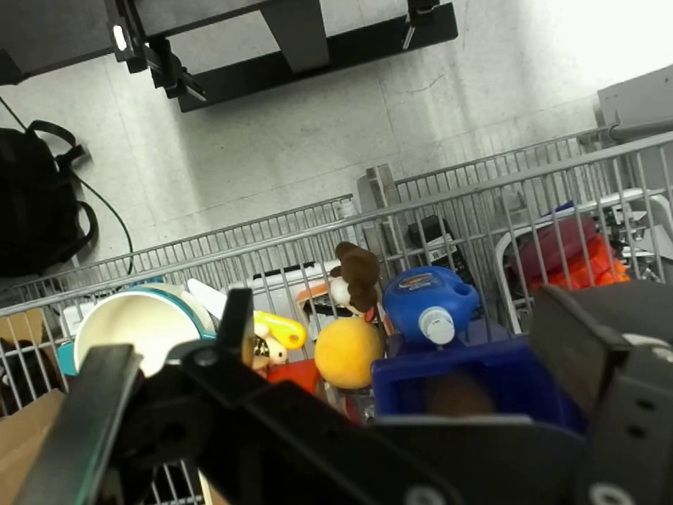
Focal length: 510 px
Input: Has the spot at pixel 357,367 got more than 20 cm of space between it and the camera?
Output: Yes
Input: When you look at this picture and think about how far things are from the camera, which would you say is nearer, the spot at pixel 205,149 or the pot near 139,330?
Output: The pot near 139,330
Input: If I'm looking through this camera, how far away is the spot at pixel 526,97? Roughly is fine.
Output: 116 cm
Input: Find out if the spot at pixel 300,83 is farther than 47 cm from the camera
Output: Yes
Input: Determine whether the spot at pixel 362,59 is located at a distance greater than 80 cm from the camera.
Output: Yes
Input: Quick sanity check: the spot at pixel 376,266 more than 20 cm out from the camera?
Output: Yes
